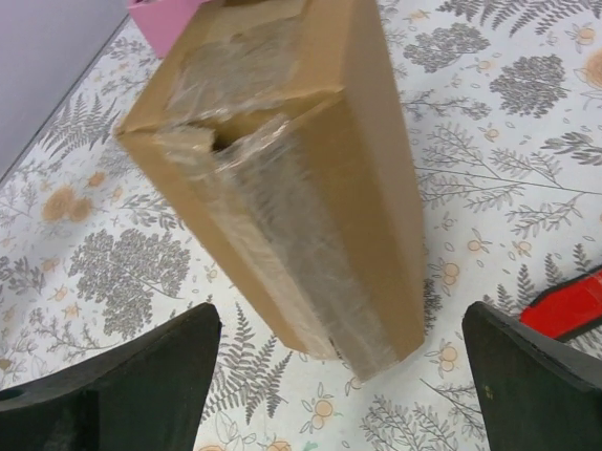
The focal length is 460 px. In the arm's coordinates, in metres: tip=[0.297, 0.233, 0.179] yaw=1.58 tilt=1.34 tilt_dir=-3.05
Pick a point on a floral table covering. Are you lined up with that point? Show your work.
Floral table covering: pixel (593, 107)
Spot straight below the gripper: (433, 392)
Gap right in the image ≈ 0.138 m
Gap up in the image ≈ 0.197 m
Image right, in the arm's axes = (cos(yaw), sin(yaw)) = (cos(1.58), sin(1.58)) = (-0.009, 1.000)
Image up, in the arm's axes = (-sin(yaw), cos(yaw)) = (-1.000, -0.009)
Move = gap right * image right + gap up * image up = 0.138 * (-0.009, 1.000) + 0.197 * (-1.000, -0.009) = (-0.198, 0.136) m
Target = tip + move = (0.297, 0.233) + (-0.198, 0.136) = (0.099, 0.369) m
Distance to move = sqrt((-0.198)^2 + 0.136^2) = 0.240 m
Lined up (within 0.02 m)? 0.240 >= 0.02, so no
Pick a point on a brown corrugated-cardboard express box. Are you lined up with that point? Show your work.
Brown corrugated-cardboard express box: pixel (262, 131)
Spot straight below the gripper: (433, 392)
Gap right in the image ≈ -0.018 m
Gap up in the image ≈ 0.059 m
Image right, in the arm's axes = (cos(yaw), sin(yaw)) = (cos(1.58), sin(1.58)) = (-0.009, 1.000)
Image up, in the arm's axes = (-sin(yaw), cos(yaw)) = (-1.000, -0.009)
Move = gap right * image right + gap up * image up = -0.018 * (-0.009, 1.000) + 0.059 * (-1.000, -0.009) = (-0.059, -0.019) m
Target = tip + move = (0.297, 0.233) + (-0.059, -0.019) = (0.238, 0.214) m
Distance to move = sqrt((-0.059)^2 + (-0.019)^2) = 0.062 m
Lined up (within 0.02 m)? 0.062 >= 0.02, so no
